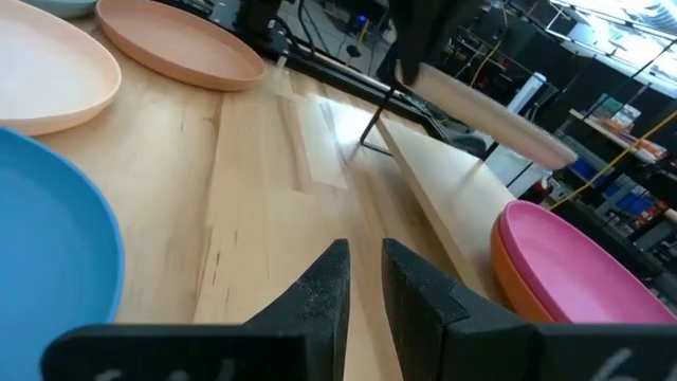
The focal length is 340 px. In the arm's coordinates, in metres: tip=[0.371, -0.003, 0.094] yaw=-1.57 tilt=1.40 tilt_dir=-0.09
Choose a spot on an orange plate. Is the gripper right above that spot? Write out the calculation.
Orange plate: at (526, 296)
Going straight down, the gripper lands: below the image
Gap right in the image ≈ 0.131 m
Gap up in the image ≈ 0.057 m
Image right, in the arm's axes = (cos(yaw), sin(yaw)) = (cos(-1.57), sin(-1.57)) = (0.001, -1.000)
Image up, in the arm's axes = (-sin(yaw), cos(yaw)) = (1.000, 0.001)
Move = gap right · image right + gap up · image up = 0.131 · (0.001, -1.000) + 0.057 · (1.000, 0.001) = (0.057, -0.131) m
New position = tip + move = (0.371, -0.003) + (0.057, -0.131) = (0.428, -0.134) m
Distance to move = √(0.057² + (-0.131)²) = 0.143 m
Lined up (within 0.02 m)? 0.143 ≥ 0.02, so no
